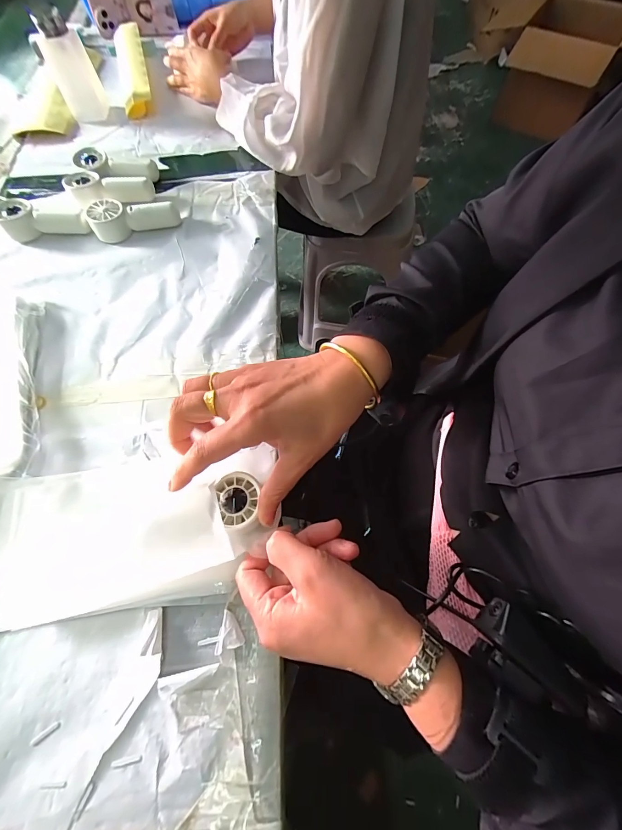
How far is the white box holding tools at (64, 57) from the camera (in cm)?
55.4
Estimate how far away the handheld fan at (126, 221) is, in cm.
46.7
